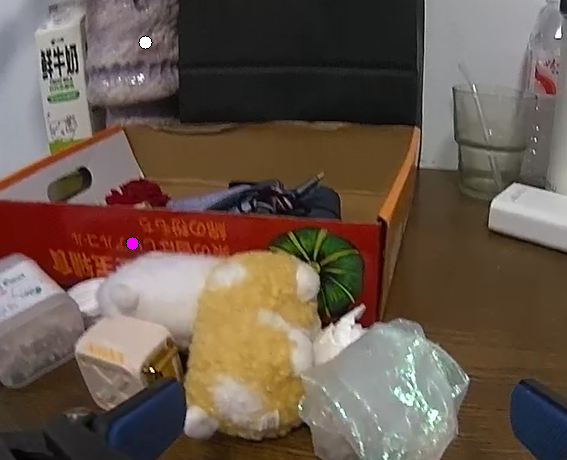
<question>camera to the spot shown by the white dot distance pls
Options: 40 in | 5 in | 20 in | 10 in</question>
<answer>20 in</answer>
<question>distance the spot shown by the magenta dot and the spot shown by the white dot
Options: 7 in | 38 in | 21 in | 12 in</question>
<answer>12 in</answer>
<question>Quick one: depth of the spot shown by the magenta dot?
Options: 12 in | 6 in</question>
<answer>12 in</answer>
